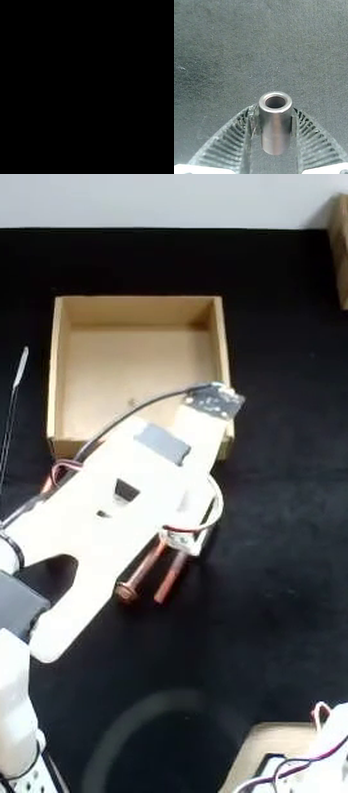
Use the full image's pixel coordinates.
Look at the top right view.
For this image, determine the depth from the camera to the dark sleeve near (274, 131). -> 5 in
